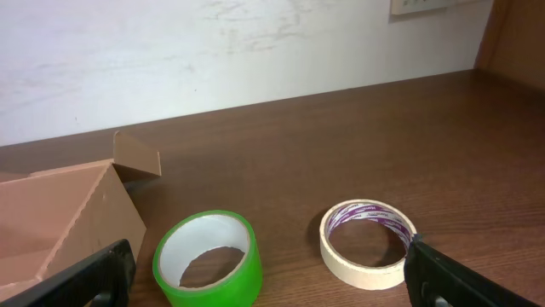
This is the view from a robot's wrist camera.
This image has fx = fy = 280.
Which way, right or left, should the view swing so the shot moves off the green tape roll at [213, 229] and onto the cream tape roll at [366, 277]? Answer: Right.
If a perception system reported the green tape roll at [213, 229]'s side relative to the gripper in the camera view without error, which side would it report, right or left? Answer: Left.
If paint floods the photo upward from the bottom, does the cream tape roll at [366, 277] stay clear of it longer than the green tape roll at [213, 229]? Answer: No.
